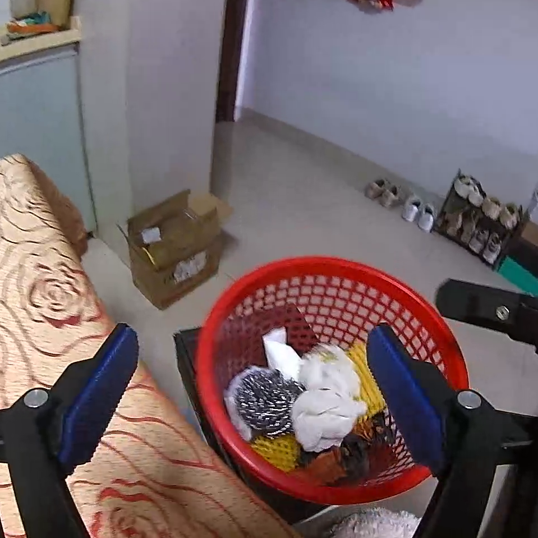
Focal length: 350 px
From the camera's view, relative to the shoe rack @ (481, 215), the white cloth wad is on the left.
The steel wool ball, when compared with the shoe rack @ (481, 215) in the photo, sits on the left.
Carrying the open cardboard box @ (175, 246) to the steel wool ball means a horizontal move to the right in the frame.
